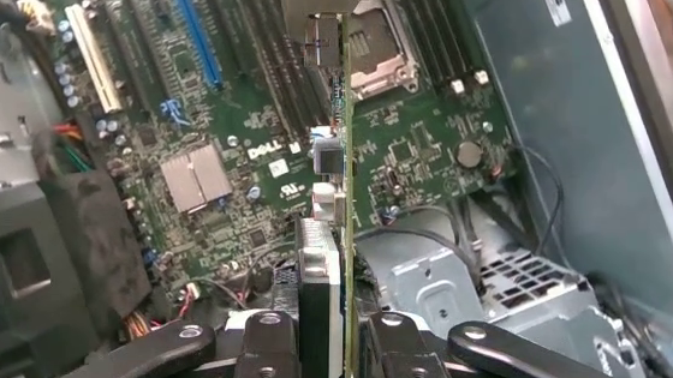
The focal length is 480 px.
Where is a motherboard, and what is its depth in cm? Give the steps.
Position in the image: (208, 109)
Edge pixels: (98, 136), (459, 2)
Size in the image = √((459 − 98)² + (136 − 2)²) = 385 px
True size ≈ 30.3 cm
Distance from the camera = focal length × true size / size in the image = 480 × 30.3 / 385 = 37.8 cm
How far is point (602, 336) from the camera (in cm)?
25.8
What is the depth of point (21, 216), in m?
0.244
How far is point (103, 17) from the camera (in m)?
0.368
